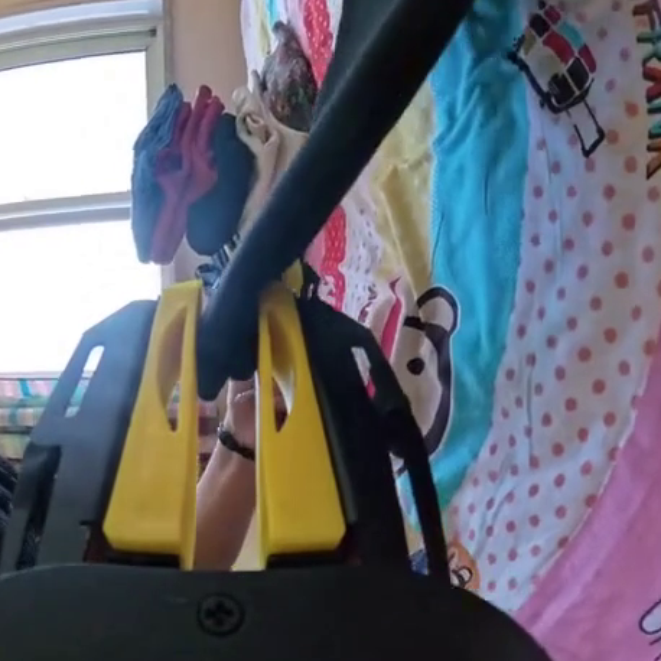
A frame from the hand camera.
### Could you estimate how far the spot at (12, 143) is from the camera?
The depth is 113.8 cm.

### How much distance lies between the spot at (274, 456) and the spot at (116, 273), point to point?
I'd say 156.1 cm.

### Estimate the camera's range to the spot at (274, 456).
It's 7.3 cm away.

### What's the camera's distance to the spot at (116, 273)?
It's about 138.8 cm away.

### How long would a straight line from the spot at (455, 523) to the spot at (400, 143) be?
roughly 30.0 cm

